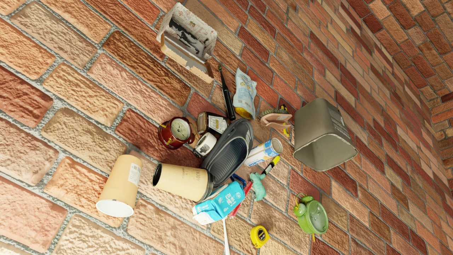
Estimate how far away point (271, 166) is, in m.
1.124
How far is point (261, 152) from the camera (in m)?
1.000
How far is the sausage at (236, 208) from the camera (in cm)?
96.9
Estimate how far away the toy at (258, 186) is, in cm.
104.3
